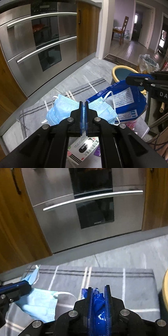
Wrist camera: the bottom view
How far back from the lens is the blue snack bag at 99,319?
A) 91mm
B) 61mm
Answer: A
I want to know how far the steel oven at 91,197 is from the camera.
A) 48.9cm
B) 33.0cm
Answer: A
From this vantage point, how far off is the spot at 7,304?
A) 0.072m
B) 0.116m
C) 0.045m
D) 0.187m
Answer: B
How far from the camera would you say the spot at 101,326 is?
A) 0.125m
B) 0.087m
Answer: B
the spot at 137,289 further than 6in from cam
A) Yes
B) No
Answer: A
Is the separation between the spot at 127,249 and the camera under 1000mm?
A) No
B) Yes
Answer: B
